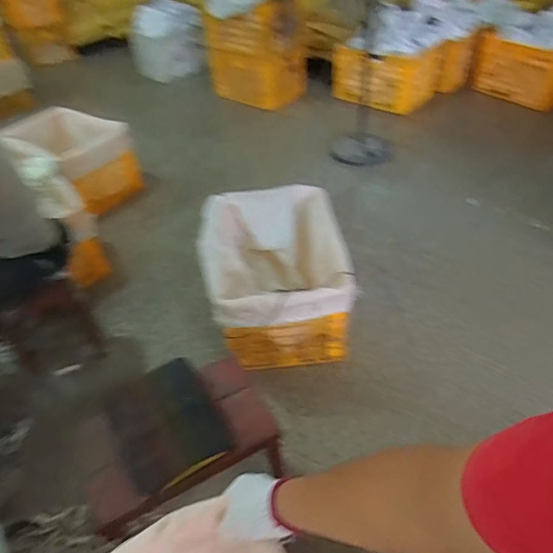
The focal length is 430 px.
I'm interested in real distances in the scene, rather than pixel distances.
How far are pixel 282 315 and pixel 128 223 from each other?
1.314 m

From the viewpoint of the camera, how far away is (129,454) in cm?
112.9

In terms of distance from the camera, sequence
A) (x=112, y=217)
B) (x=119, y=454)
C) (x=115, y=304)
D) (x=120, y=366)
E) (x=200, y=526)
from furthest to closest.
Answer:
(x=112, y=217) → (x=115, y=304) → (x=120, y=366) → (x=119, y=454) → (x=200, y=526)

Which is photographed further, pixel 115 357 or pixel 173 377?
pixel 115 357

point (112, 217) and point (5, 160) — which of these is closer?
point (5, 160)

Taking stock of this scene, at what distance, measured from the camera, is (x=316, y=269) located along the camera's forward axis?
5.604 feet

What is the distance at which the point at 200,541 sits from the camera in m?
0.586

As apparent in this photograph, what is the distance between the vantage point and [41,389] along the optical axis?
1.776 meters

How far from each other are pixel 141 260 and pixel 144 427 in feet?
4.475

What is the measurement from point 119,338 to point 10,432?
53.1cm

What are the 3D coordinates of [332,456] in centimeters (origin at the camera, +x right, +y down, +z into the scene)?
(19.2, 61.4, 145.5)

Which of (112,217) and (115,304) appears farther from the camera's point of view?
(112,217)

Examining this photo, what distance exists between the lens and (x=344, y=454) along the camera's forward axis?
1.456 m

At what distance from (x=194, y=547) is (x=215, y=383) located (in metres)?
0.613

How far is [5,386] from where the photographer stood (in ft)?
5.485

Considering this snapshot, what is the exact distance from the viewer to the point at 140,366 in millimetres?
1819

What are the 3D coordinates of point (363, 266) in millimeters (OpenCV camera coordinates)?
(429, -49, 2093)

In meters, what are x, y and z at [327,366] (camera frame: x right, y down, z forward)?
(0.200, 0.353, 1.675)

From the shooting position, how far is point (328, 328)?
158.5 centimetres

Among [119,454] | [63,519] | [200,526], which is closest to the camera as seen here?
[200,526]

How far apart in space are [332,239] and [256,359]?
0.565 meters

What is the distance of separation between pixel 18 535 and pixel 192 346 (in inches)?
34.10

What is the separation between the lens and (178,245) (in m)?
2.472
